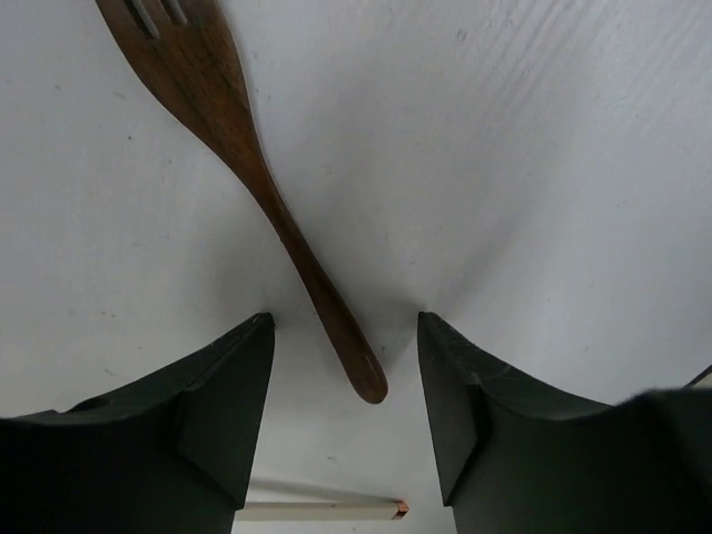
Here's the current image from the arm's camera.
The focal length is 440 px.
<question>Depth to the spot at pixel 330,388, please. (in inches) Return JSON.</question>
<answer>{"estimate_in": 6.6}</answer>
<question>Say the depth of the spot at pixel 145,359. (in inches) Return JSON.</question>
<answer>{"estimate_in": 6.1}</answer>
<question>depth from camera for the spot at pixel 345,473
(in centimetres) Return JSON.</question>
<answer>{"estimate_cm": 20.2}</answer>
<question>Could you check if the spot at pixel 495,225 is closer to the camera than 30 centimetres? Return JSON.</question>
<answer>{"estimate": true}</answer>
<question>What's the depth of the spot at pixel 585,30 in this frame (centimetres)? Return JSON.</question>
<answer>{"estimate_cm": 10.0}</answer>
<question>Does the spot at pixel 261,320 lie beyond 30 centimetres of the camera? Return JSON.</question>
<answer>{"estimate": false}</answer>
